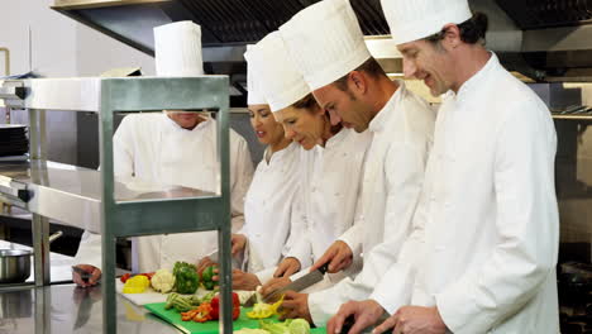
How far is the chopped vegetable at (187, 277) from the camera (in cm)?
292.6
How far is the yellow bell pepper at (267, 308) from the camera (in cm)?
261.3
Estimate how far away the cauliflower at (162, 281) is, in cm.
292.6
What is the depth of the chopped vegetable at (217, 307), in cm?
258.2
